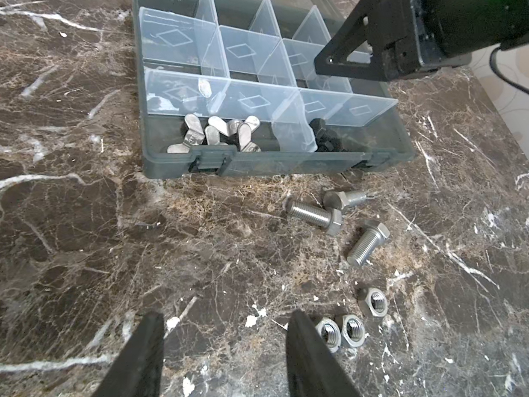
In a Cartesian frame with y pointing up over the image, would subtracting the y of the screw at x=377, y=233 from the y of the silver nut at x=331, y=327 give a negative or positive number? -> negative
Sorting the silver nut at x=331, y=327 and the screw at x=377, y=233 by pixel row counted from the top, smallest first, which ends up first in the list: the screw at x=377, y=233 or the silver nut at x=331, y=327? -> the screw
